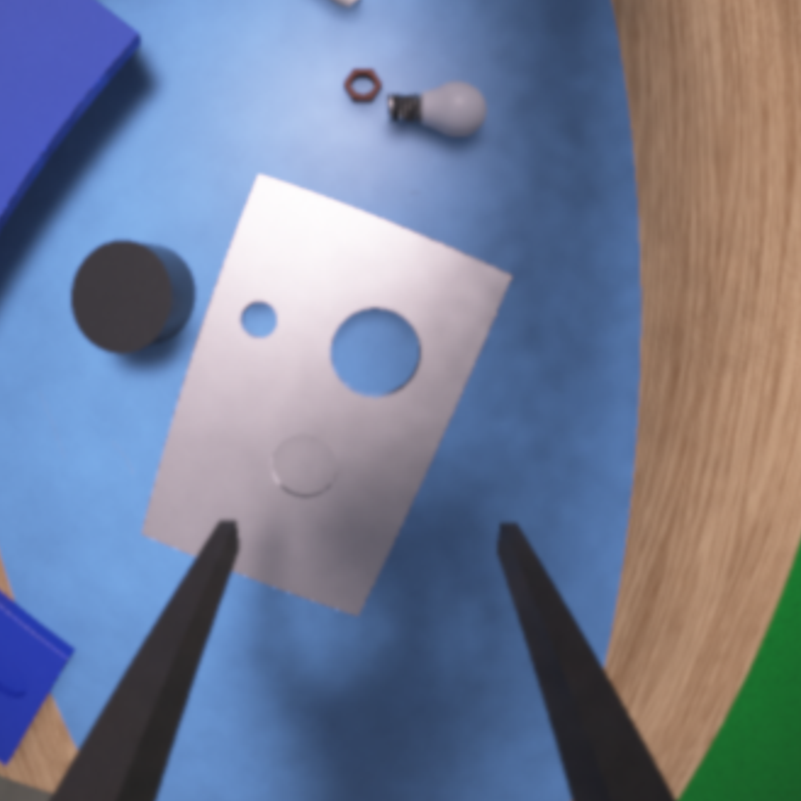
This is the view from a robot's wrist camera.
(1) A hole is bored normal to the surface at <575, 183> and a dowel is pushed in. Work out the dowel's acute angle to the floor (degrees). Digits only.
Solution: 90
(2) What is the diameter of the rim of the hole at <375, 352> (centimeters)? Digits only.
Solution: 3.4
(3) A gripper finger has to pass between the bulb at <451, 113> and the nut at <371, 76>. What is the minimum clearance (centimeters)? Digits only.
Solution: 0.5
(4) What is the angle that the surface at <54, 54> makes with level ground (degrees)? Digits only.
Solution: 29
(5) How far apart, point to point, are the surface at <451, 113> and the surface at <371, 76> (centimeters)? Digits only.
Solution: 3.6
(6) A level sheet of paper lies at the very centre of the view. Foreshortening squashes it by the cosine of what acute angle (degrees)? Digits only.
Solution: 12
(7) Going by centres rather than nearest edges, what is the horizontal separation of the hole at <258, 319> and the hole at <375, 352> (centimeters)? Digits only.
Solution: 4.5
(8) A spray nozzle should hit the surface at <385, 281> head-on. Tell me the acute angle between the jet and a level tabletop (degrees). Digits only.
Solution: 90
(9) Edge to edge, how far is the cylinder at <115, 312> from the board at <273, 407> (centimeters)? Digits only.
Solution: 0.7
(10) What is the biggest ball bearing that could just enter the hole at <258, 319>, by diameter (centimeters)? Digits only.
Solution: 1.4
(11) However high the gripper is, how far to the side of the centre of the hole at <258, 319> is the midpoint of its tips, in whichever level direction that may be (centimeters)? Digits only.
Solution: 6.7
